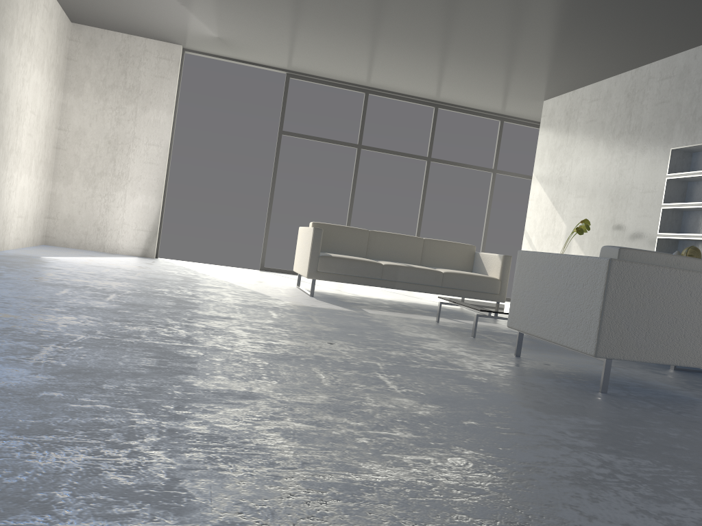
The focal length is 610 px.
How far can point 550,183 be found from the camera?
6.87m

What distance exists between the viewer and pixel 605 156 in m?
5.98

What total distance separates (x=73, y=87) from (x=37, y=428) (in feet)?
21.0

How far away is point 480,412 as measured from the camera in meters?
2.03

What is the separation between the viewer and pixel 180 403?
65.8 inches

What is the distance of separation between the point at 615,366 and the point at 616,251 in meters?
1.14

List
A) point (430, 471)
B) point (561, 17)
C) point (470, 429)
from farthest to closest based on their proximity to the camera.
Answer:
point (561, 17) → point (470, 429) → point (430, 471)

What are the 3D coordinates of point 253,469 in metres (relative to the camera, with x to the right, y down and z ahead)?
(-0.20, 0.44, 1.28)

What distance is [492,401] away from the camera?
2.22 m

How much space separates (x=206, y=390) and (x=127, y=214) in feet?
18.7

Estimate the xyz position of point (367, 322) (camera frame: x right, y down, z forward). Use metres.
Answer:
(0.11, 0.39, 4.00)

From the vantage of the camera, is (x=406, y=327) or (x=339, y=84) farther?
(x=339, y=84)

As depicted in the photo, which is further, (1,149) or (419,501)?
(1,149)

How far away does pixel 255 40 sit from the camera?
6465mm

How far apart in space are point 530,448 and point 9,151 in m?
5.19

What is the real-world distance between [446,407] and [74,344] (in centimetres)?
134

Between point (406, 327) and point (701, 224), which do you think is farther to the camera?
point (701, 224)

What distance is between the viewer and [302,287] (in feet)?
18.9

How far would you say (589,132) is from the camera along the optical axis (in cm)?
628

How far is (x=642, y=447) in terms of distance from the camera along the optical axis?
1882mm

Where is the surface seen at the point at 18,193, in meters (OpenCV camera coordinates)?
(-3.10, -0.65, 5.68)

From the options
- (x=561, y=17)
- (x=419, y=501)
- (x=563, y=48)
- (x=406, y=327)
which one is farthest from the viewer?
(x=563, y=48)

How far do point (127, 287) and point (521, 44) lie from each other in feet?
13.1
